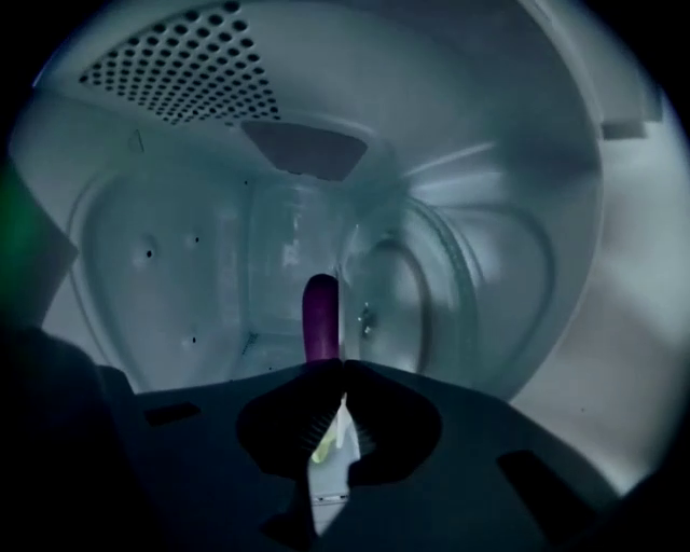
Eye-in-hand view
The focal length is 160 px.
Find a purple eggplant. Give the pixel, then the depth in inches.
<319, 316>, 5.5 inches
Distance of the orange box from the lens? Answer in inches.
not in the image
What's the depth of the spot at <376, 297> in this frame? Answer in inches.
6.9
